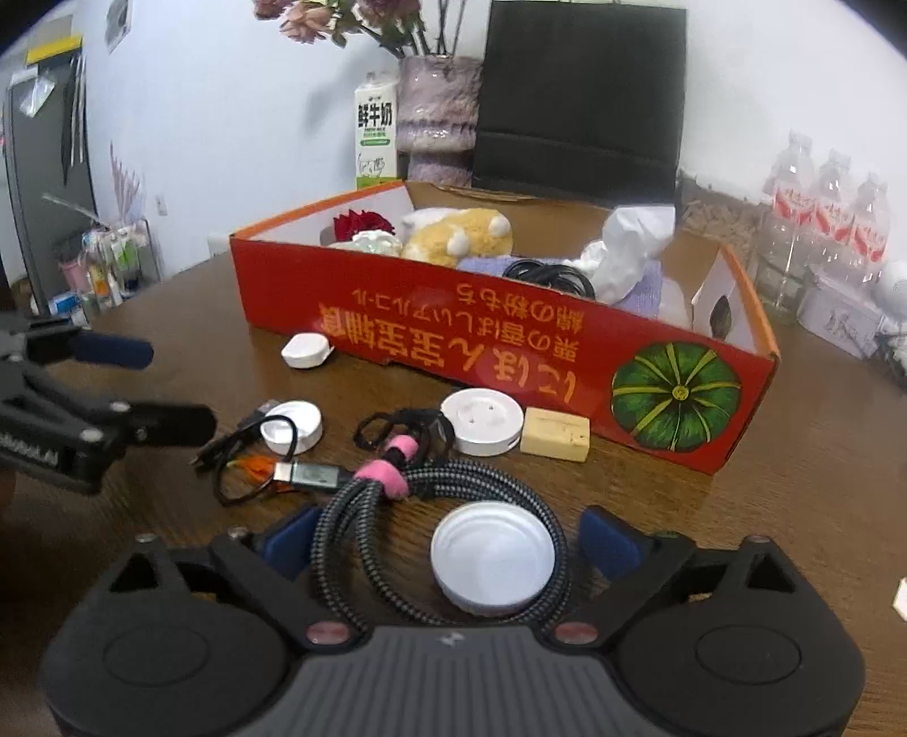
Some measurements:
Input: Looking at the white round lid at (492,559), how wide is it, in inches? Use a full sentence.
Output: Edge to edge, the white round lid at (492,559) spans 1.6 inches.
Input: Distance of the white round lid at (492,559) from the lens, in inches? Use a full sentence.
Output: The white round lid at (492,559) is at a depth of 5.3 inches.
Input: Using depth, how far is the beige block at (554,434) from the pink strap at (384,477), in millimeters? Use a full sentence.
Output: The pink strap at (384,477) lies at a distance from the beige block at (554,434) of about 82 millimeters.
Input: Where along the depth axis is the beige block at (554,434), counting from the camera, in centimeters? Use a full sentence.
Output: Looking through the camera, the beige block at (554,434) is about 18.9 centimeters away.
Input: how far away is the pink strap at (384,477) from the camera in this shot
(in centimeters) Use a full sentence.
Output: Measured from the camera, the pink strap at (384,477) is 15.1 centimeters away.
